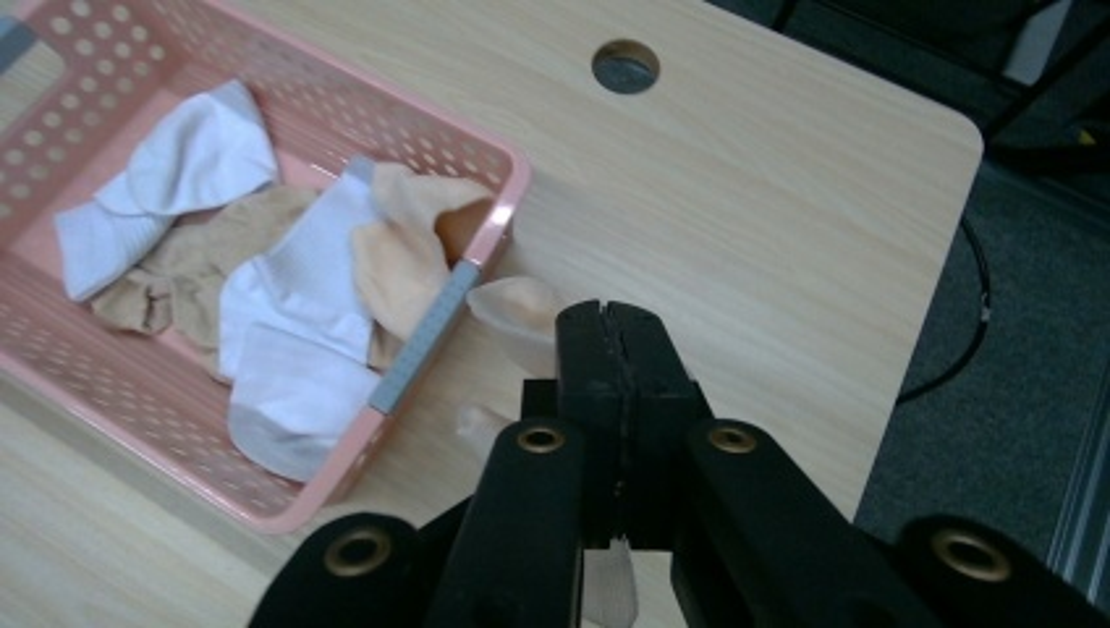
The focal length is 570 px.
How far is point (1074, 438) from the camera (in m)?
0.976
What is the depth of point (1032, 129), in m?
1.138
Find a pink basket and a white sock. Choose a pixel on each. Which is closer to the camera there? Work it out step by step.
Pink basket: at (147, 51), depth ≈ 36.7 cm
White sock: at (299, 399), depth ≈ 31.5 cm
Compare the depths: 31.5 < 36.7
Closer: white sock
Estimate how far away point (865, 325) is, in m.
0.352
